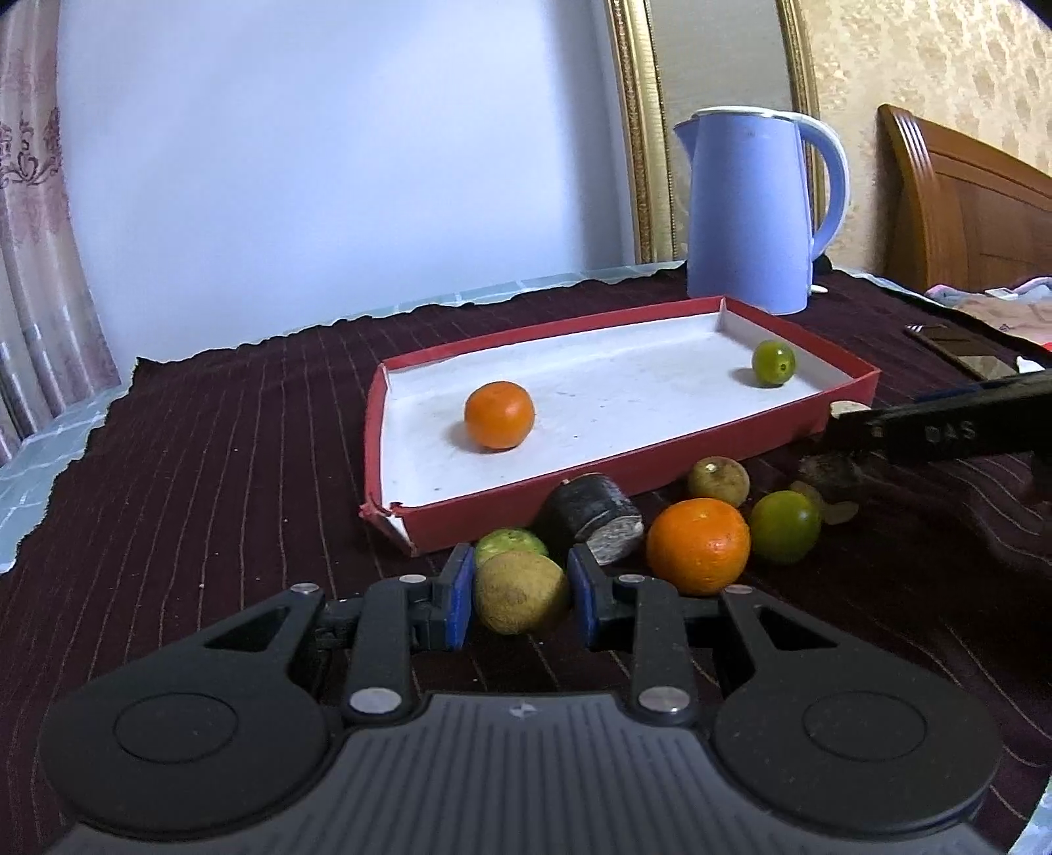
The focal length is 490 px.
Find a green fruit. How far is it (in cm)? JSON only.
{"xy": [773, 364], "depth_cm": 31.3}
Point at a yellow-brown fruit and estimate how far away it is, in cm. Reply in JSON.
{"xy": [521, 592], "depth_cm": 12.7}
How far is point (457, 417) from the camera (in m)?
0.340
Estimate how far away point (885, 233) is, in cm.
82.9
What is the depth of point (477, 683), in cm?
16.4
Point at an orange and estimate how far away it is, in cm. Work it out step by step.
Pixel: (498, 416)
Edges: (465, 425), (534, 407)
Size in the image = √((534 - 465)² + (425 - 407)²) = 71 px
Actual size ≈ 4.2 cm
Depth = focal length × actual size / size in the image = 490 × 4.2 / 71 = 29.0 cm
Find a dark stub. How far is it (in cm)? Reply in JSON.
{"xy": [596, 517], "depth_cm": 19.7}
